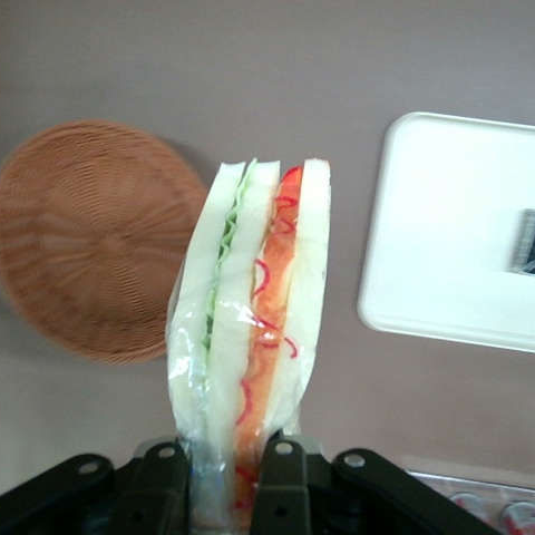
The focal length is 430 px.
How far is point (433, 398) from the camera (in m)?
0.579
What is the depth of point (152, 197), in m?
0.537
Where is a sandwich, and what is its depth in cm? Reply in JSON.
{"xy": [253, 323], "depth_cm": 12.7}
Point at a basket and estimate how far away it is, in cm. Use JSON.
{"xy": [86, 239], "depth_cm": 55.9}
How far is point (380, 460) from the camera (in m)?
0.111
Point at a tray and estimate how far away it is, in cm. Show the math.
Location: (453, 245)
Edges: (498, 347), (525, 126)
Size in the image = sqrt((525 - 498)^2 + (347 - 126)^2) = 223 px
Physical size: about 26.7 cm
Distance from the camera = focal length * physical size / size in the image = 430 * 26.7 / 223 = 51.5 cm
